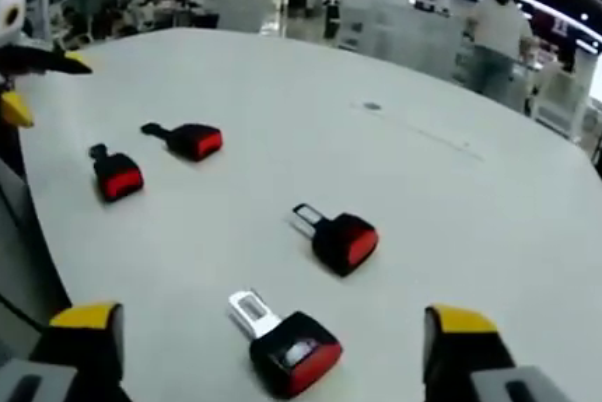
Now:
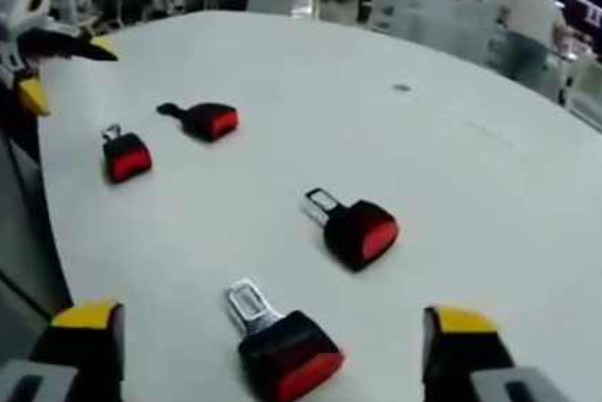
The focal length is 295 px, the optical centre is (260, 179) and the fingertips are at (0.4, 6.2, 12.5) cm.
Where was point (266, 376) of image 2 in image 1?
[275, 372]
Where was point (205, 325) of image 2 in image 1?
[211, 332]
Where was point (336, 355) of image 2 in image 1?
[337, 347]
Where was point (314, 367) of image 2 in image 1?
[317, 360]
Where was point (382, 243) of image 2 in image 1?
[365, 250]
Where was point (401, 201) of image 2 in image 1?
[377, 212]
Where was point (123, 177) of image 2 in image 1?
[116, 196]
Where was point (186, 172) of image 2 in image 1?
[177, 191]
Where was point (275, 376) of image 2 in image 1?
[283, 370]
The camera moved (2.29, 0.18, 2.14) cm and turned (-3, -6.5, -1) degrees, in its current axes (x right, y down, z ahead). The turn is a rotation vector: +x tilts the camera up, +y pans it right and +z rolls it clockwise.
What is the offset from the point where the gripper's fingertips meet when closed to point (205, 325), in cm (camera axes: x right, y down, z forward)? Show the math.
Same point in image 1: (211, 332)
Lens distortion: significant, but it mostly cancels in the depth
Without the rotation = (211, 332) rotated by (3, 6.5, 1) degrees = (243, 311)
Parallax in x = 243 - 205 = 38 px
Pixels from centre = 243 - 260 = -17 px
Depth = (focal length * move right - pixels from centre * move ahead) / parallax = (295 * 2.29 - (-17) * 2.14) / 38 = (675.55 - (-36.38)) / 38 = 711.93 / 38 = 18.7 cm
Right of the camera: about -3.9 cm
Down from the camera: about 10.3 cm
From the fingertips = (right, down, depth) - fingertips = (-3.9, 10.3, 18.7) - (0.4, 6.2, 12.5) = (-4.3, 4.1, 6.2) cm
If I closed now, would that point be between the fingertips? no
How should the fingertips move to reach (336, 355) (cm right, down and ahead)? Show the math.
Same point in image 1: (337, 347)
Lens distortion: significant, but it mostly cancels in the depth
Without the rotation = (337, 347) rotated by (3, 6.5, 1) degrees = (368, 334)
Parallax in x = 368 - 336 = 32 px
Pixels from centre = 368 - 260 = 108 px
Depth = (focal length * move right - pixels from centre * move ahead) / parallax = (295 * 2.29 - 108 * 2.14) / 32 = (675.55 - 231.12) / 32 = 444.43 / 32 = 13.9 cm
Right of the camera: about 4.2 cm
Down from the camera: about 9.8 cm
From the fingertips = (right, down, depth) - fingertips = (4.2, 9.8, 13.9) - (0.4, 6.2, 12.5) = (3.8, 3.6, 1.4) cm
If I closed now, would that point be between the fingertips? no
